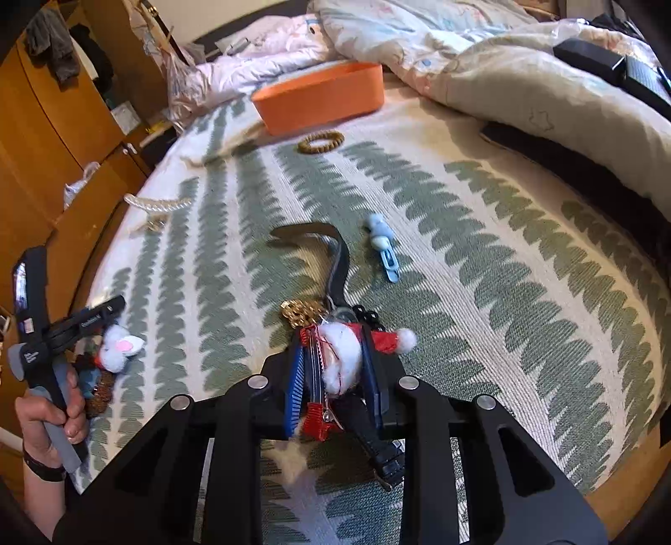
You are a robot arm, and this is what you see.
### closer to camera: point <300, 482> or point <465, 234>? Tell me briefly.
Comparing how far point <300, 482> and point <465, 234> are from the camera, the nearer is point <300, 482>.

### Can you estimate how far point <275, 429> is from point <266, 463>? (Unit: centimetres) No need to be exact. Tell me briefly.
The distance from point <266, 463> to point <275, 429> is 9 centimeters.

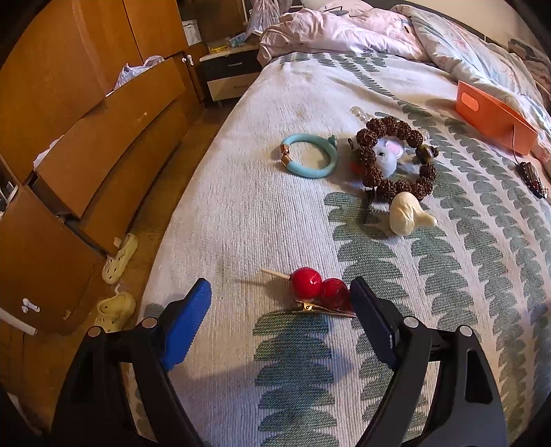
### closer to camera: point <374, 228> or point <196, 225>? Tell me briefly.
Comparing how far point <374, 228> and point <196, 225> are from the camera, the nearer is point <374, 228>.

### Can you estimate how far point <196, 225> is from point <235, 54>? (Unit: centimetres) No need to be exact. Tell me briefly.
The distance from point <235, 54> to point <196, 225> is 137 centimeters.

